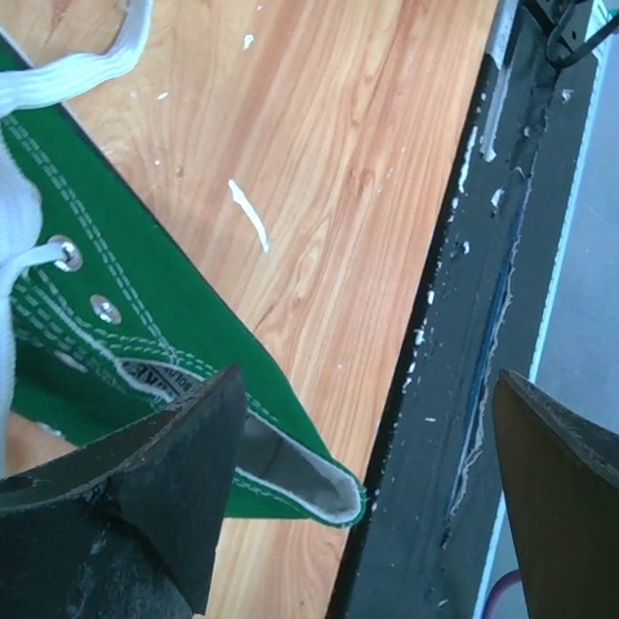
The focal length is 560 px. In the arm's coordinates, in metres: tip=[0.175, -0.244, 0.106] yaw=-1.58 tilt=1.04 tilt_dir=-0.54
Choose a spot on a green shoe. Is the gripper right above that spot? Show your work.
Green shoe: at (0, 258)
Going straight down, the gripper lands at: (203, 345)
Gap right in the picture ≈ -0.076 m
Gap up in the picture ≈ 0.031 m
Picture right, in the arm's axes = (cos(yaw), sin(yaw)) = (cos(-1.58), sin(-1.58)) = (-0.009, -1.000)
Picture up, in the arm's axes = (-sin(yaw), cos(yaw)) = (1.000, -0.009)
Move = gap right · picture right + gap up · picture up = -0.076 · (-0.009, -1.000) + 0.031 · (1.000, -0.009) = (0.032, 0.076) m
New position = tip + move = (0.175, -0.244) + (0.032, 0.076) = (0.207, -0.168) m
Distance to move = √(0.032² + 0.076²) = 0.082 m
Lined up (within 0.02 m)? 0.082 ≥ 0.02, so no
